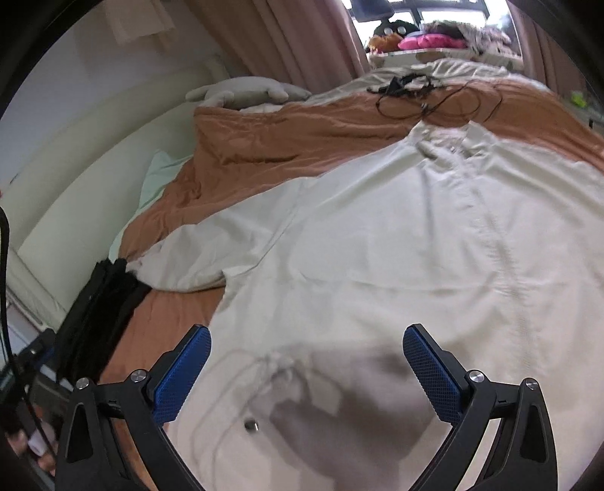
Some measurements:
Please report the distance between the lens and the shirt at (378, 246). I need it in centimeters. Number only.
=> 28.1
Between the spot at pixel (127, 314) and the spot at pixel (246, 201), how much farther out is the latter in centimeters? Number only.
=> 14.3
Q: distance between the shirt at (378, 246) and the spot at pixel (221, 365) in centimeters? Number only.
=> 23.7
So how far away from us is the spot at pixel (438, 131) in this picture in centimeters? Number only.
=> 41.0
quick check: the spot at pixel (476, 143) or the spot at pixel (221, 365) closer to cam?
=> spot at pixel (221, 365)
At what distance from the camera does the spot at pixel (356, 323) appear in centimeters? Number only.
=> 21.9
